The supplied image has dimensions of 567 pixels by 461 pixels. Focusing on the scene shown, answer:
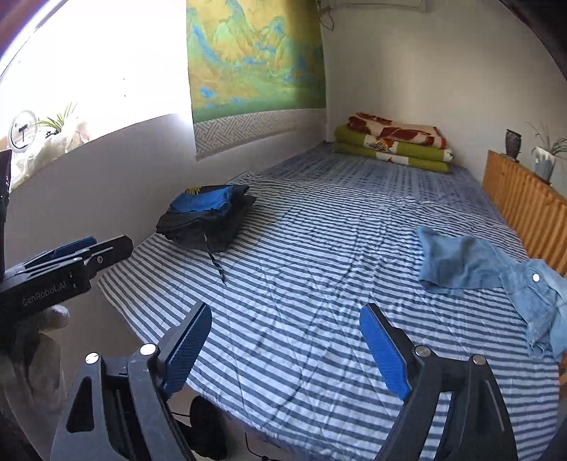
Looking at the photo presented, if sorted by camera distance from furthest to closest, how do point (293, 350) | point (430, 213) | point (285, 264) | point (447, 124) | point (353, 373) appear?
point (447, 124) → point (430, 213) → point (285, 264) → point (293, 350) → point (353, 373)

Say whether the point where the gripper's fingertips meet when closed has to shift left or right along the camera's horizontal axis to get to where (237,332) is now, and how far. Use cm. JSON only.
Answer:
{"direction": "left", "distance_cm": 8.7}

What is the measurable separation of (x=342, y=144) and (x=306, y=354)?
1.530 meters

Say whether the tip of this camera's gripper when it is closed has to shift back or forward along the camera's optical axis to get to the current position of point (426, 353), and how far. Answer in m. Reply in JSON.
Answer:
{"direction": "back", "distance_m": 0.062}

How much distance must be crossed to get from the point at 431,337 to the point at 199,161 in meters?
0.968

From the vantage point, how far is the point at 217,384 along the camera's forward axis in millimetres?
291

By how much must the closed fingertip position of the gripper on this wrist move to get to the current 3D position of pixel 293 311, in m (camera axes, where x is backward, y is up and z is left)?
(-0.281, -0.091, -0.018)

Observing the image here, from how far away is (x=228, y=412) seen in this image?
25.1cm

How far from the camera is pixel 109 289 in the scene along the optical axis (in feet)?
1.612

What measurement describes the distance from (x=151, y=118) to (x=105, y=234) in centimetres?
43.3

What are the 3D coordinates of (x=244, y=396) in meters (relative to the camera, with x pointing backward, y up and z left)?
(-0.273, -0.232, 0.061)

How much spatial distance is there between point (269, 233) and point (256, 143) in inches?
27.53

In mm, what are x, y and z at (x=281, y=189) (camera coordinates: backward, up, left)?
(-917, 246, 9)

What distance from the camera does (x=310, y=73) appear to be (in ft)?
4.265

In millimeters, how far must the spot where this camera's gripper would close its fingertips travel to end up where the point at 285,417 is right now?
236

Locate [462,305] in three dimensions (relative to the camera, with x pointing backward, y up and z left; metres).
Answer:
(-0.340, -0.128, -0.392)

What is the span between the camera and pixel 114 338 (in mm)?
578

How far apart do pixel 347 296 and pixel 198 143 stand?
0.791 m

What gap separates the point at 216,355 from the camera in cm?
34.0

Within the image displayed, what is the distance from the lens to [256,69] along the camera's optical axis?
34.00 inches

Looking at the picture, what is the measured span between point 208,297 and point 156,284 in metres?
0.174

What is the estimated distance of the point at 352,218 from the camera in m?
0.671

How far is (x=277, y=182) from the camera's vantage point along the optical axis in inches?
38.51

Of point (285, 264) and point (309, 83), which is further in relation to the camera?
point (309, 83)

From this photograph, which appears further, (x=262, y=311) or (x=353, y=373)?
(x=262, y=311)

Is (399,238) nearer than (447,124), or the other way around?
(399,238)

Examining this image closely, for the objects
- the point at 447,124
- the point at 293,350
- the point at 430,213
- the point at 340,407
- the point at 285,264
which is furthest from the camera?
the point at 447,124
